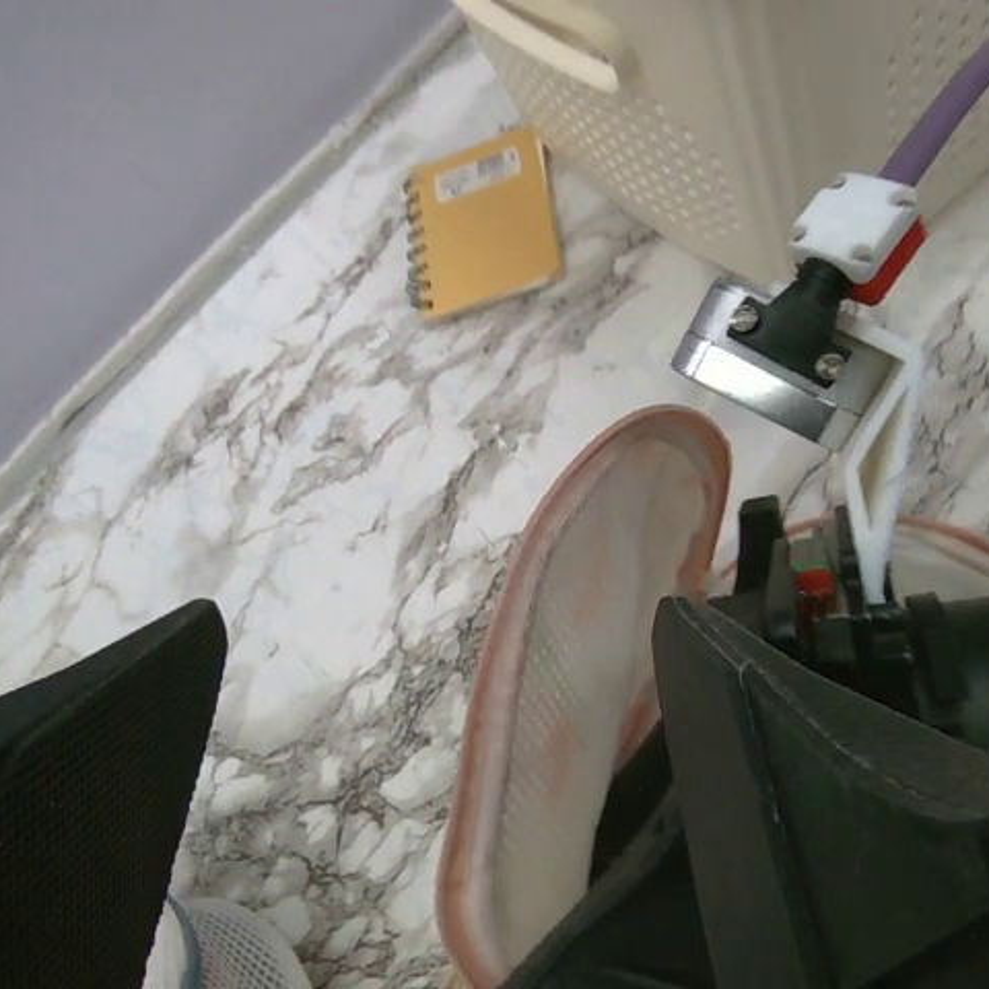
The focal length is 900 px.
<question>Width across the yellow notebook, please. Answer in centimetres. Leave out the unit.</question>
<answer>8.1</answer>
<question>i need the depth for the yellow notebook
Answer in centimetres. Leave out the unit.</question>
<answer>48.6</answer>
